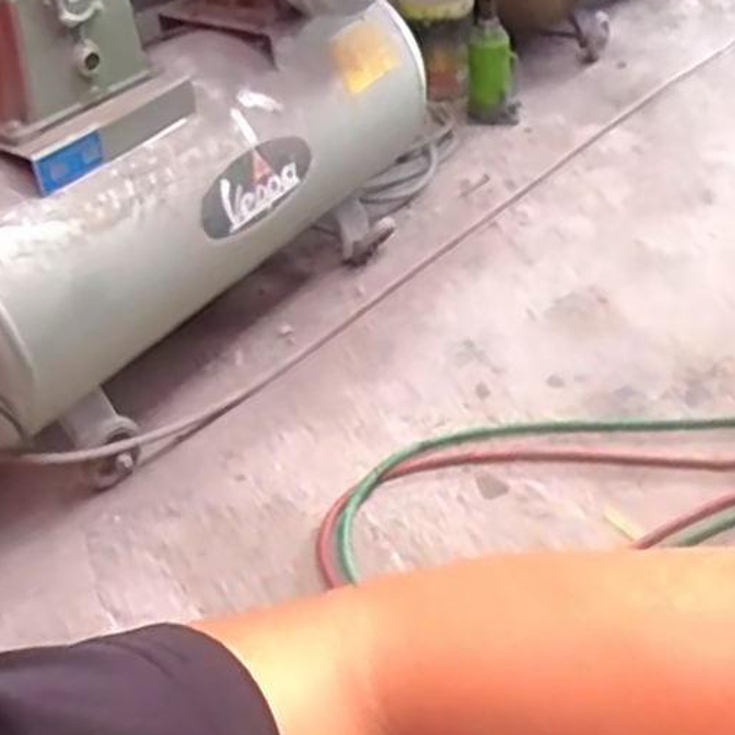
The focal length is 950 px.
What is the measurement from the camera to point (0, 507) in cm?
121.1

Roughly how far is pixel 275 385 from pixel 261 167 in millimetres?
311

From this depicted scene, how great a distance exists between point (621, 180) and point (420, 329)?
1.779ft

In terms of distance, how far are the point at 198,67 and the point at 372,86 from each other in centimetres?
30.6

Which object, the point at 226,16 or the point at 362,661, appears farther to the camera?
the point at 226,16

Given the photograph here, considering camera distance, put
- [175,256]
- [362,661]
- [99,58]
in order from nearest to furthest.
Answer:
1. [362,661]
2. [99,58]
3. [175,256]

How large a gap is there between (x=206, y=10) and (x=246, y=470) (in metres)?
0.63

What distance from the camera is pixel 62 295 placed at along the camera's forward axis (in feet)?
3.35

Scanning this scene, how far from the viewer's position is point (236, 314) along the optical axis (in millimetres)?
1497

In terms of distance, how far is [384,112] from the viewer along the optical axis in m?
1.37

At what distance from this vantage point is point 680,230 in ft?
5.07

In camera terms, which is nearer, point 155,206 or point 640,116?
point 155,206

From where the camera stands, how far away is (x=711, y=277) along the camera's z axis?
1459 millimetres

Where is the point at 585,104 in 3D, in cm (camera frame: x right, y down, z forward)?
(43.9, -53.0, 191.9)

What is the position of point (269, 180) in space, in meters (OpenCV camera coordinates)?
(-0.127, -0.243, 1.218)

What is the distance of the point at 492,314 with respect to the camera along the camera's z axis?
143.7 centimetres

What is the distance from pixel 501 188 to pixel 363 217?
0.26 m

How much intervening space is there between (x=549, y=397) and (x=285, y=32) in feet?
1.97

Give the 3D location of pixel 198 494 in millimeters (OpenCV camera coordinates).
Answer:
(-213, 159, 1204)

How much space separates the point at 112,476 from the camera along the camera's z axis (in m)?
1.21

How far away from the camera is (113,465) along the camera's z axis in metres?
1.21

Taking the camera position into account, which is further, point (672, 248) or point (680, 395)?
point (672, 248)

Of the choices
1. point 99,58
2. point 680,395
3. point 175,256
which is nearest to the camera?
point 99,58
